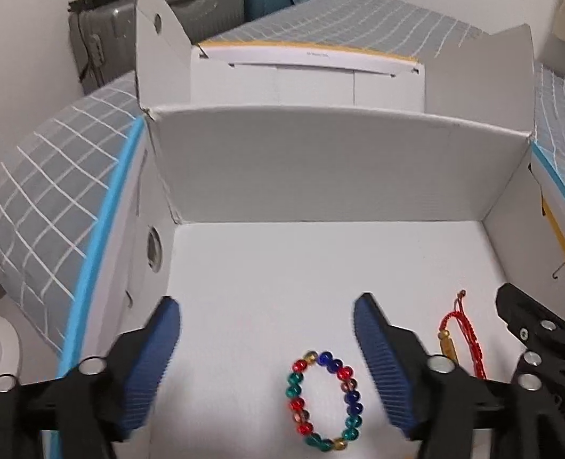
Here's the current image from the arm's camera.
Operator: How far from the camera would you say the spot at column 187, row 63 is?
[a] 31.8 in
[b] 14.6 in
[c] 9.9 in
[d] 21.6 in
Robot: b
Operator: Estimate the real-world distance between the spot at column 339, row 3 and the spot at column 404, row 340.
[a] 18.6 in
[b] 69.8 in
[c] 28.9 in
[d] 44.9 in
Robot: d
Operator: depth of the spot at column 57, row 283
[a] 9.8 in
[b] 43.8 in
[c] 92.7 in
[d] 20.7 in
Robot: a
Operator: Compare the spot at column 339, row 3 with the spot at column 285, row 154: which one is closer to the camera?
[a] the spot at column 339, row 3
[b] the spot at column 285, row 154
Robot: b
Operator: depth of the spot at column 283, row 123
[a] 25.1 in
[b] 8.6 in
[c] 14.7 in
[d] 5.0 in
Robot: b
Operator: Identify the one closer to the camera: the spot at column 521, row 209 or the spot at column 404, row 340.
[a] the spot at column 404, row 340
[b] the spot at column 521, row 209
Robot: a
